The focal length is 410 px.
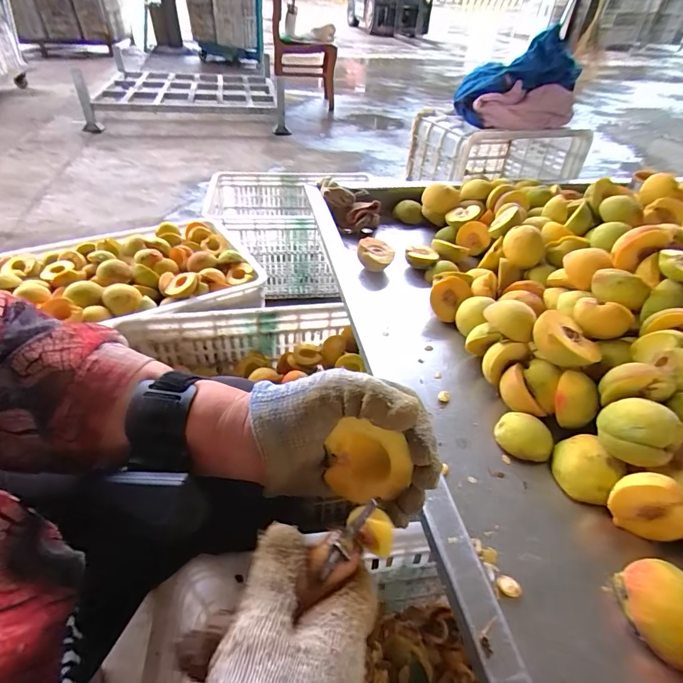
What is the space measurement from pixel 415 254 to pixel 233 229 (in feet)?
2.034

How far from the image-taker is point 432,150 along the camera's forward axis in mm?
1052

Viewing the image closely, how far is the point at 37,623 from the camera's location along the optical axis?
7.79 inches

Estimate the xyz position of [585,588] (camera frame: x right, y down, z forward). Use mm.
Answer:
(194, 196, 324)

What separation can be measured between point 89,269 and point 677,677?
3.323 ft

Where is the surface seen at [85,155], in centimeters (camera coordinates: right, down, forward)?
(-135.5, -98.7, 215.9)

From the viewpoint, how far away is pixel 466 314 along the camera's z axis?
53.5cm

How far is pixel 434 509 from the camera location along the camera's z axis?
1.012ft

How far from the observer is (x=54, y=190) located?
1788 mm

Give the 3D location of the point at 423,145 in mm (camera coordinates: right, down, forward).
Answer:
(219, -522, 1084)

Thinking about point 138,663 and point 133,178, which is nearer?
point 138,663

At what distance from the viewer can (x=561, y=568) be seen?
33.3 cm

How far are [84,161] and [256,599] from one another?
8.307ft

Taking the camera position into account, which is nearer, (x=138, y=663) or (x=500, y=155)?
(x=138, y=663)

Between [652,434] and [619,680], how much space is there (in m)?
0.186

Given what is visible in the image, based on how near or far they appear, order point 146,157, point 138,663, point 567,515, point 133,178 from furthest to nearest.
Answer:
point 146,157 > point 133,178 > point 138,663 > point 567,515

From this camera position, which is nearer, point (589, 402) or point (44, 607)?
point (44, 607)

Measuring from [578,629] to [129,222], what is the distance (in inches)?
69.89

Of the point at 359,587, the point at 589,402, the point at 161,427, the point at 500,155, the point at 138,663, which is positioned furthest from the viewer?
the point at 500,155

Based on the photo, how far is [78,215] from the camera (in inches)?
64.08

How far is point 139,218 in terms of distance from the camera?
5.365ft

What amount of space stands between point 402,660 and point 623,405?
42.0cm

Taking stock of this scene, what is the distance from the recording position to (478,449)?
0.415 m
